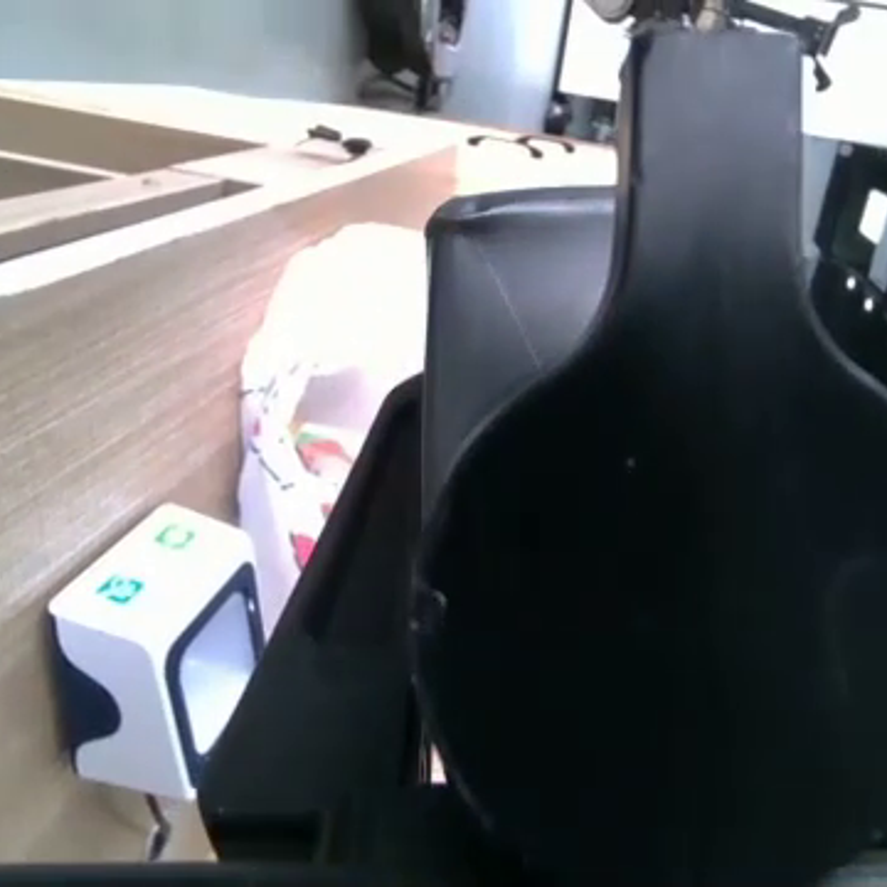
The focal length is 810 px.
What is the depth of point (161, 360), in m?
0.404
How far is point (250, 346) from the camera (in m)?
0.487
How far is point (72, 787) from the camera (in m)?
0.411
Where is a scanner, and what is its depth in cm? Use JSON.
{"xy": [153, 664], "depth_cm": 35.0}
